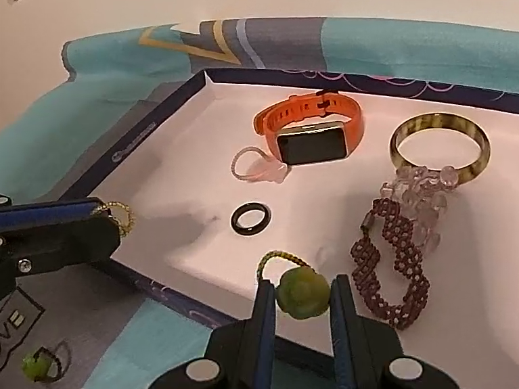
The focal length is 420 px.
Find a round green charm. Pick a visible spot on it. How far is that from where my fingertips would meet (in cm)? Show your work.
Where the fingertips would meet: at (303, 303), depth ≈ 12.9 cm
Round green charm: at (300, 296), depth ≈ 12.3 cm
Forward = object depth - fingertip depth = 12.3 - 12.9 = -0.6 cm
Right of the fingertips ≈ -0.1 cm
Down from the fingertips ≈ -0.4 cm
Distance = √(forward² + right² + down²) = √((-0.6)² + (-0.1)² + (-0.4)²) = 0.7 cm
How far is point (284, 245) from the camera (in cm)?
21.8
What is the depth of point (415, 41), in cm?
30.1
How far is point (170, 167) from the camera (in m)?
0.292
